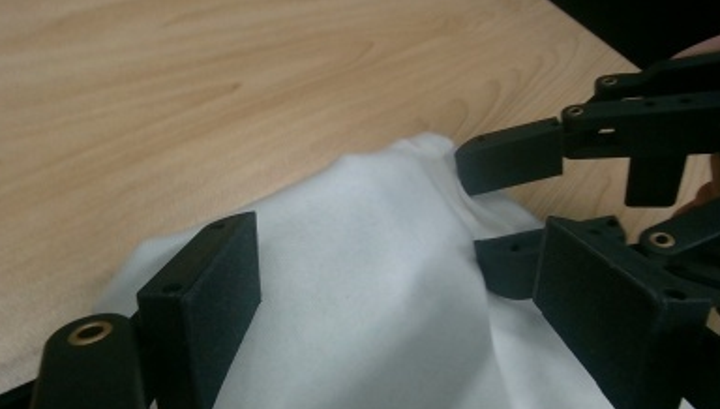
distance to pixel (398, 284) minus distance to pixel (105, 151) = -4.0 centimetres
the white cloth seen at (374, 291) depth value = 9.7 centimetres
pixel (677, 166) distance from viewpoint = 15.8 centimetres
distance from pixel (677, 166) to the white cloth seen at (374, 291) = 14.0 centimetres
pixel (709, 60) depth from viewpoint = 14.5 centimetres
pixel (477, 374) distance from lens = 9.5 centimetres
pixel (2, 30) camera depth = 15.5 centimetres
